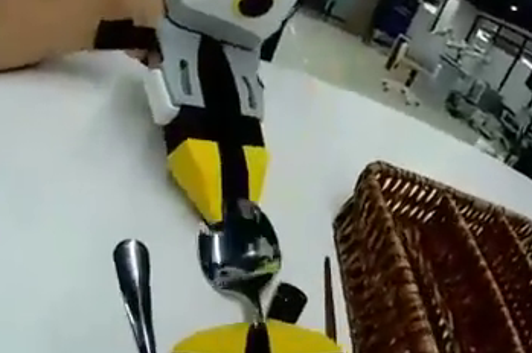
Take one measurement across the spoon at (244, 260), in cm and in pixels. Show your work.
Real span ~ 4.5 cm
Edge pixels: (216, 289), (275, 231)
Span in pixels = sqrt((275 - 216)**2 + (289 - 231)**2) = 83 px
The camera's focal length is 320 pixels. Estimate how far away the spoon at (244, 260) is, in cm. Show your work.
Distance = focal length * real span / span in pixels = 320 * 4.5 / 83 = 17.3 cm
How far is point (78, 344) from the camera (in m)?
0.112
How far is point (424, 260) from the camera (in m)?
0.217
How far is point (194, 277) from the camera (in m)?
0.161
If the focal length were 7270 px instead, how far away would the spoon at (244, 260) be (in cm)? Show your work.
Distance = focal length * real span / span in pixels = 7270 * 4.5 / 83 = 394.2 cm
